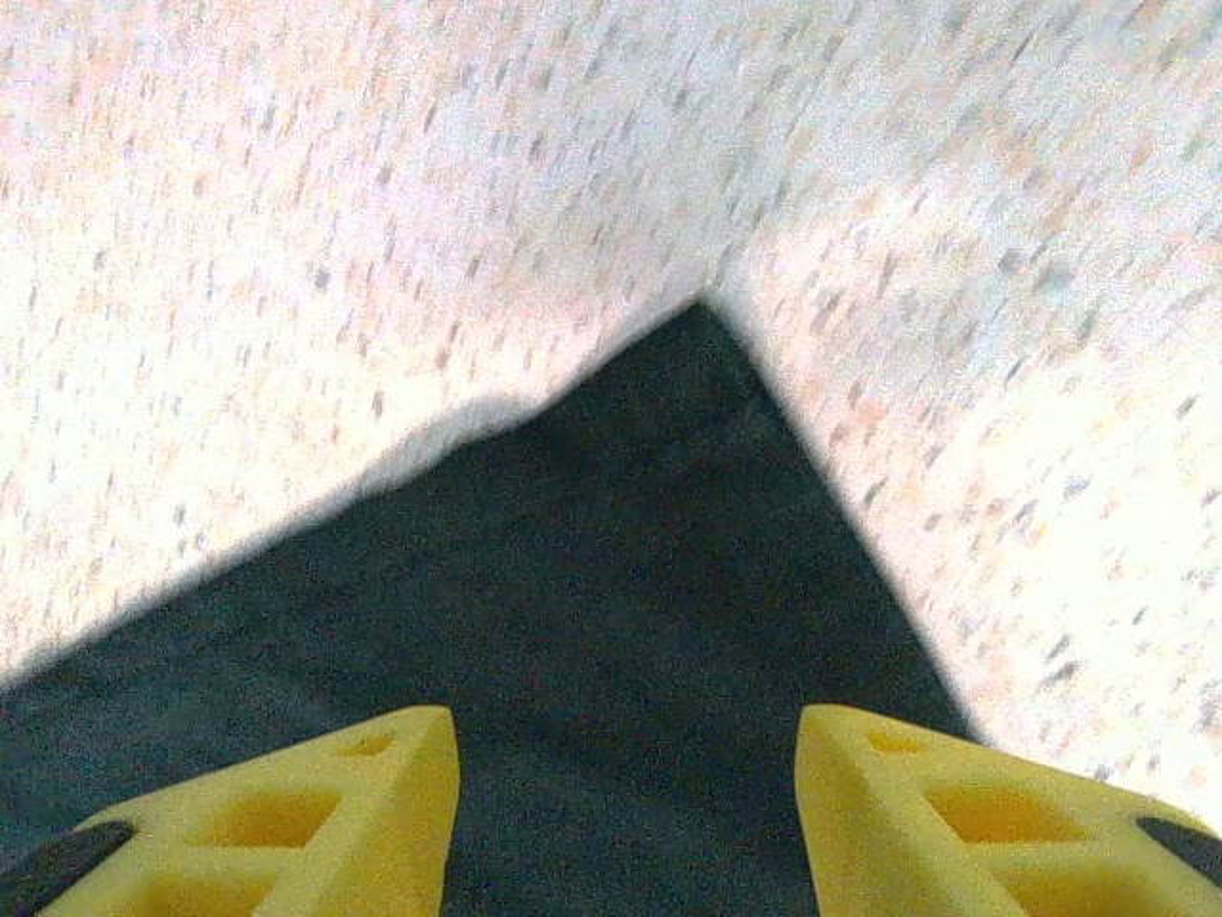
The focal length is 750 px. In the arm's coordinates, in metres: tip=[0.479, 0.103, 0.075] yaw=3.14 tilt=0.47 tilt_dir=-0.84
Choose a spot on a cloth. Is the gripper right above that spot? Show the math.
Cloth: pixel (625, 581)
Spot straight below the gripper: (722, 606)
Gap right in the image ≈ -0.020 m
Gap up in the image ≈ 0.004 m
Image right, in the arm's axes = (cos(yaw), sin(yaw)) = (cos(3.14), sin(3.14)) = (-1.000, 0.002)
Image up, in the arm's axes = (-sin(yaw), cos(yaw)) = (-0.002, -1.000)
Move = gap right × image right + gap up × image up = -0.020 × (-1.000, 0.002) + 0.004 × (-0.002, -1.000) = (0.020, -0.004) m
New position = tip + move = (0.479, 0.103) + (0.020, -0.004) = (0.499, 0.099) m
Length of the move = √(0.020² + (-0.004)²) = 0.02040 m
Lined up (within 0.02 m)? 0.02040 ≥ 0.02, so no
